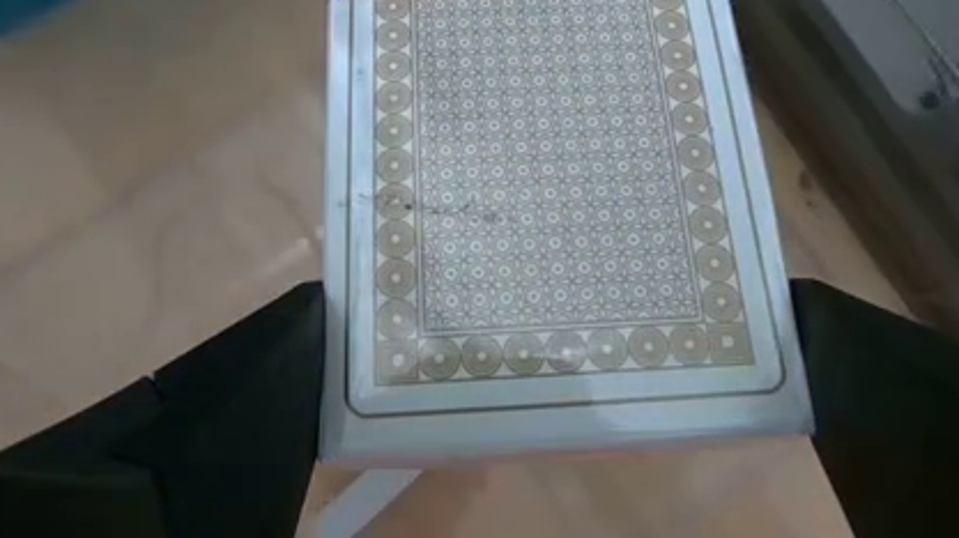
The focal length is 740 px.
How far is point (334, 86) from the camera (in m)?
0.112
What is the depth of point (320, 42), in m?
0.195
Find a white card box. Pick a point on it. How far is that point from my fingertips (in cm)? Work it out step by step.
Where the fingertips would meet: at (556, 309), depth ≈ 10.9 cm
White card box: at (536, 159), depth ≈ 10.7 cm
Forward = object depth − fingertip depth = 10.7 − 10.9 = -0.2 cm
Right of the fingertips ≈ -0.3 cm
Down from the fingertips ≈ -2.2 cm
Distance = √(forward² + right² + down²) = √((-0.2)² + (-0.3)² + (-2.2)²) = 2.2 cm
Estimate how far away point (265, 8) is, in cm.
19.5
